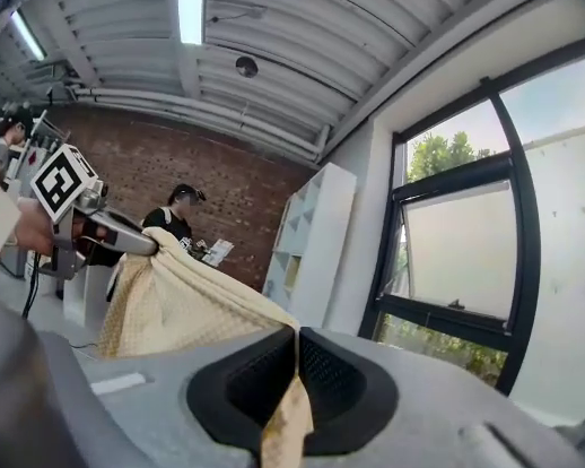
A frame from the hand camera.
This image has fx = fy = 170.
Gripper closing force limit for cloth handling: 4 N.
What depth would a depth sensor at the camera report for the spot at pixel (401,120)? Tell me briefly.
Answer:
Close to 121 cm.
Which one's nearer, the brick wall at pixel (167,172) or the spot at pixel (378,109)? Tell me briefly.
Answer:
The closer one is the spot at pixel (378,109).
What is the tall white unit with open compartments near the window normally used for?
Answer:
Storing and displaying things
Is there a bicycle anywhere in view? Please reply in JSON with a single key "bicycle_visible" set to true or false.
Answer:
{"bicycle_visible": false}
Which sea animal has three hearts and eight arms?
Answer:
An octopus
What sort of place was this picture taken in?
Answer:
It was taken indoors, in a workshop-like room with a corrugated ceiling and a large window.
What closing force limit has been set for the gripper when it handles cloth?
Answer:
4 N
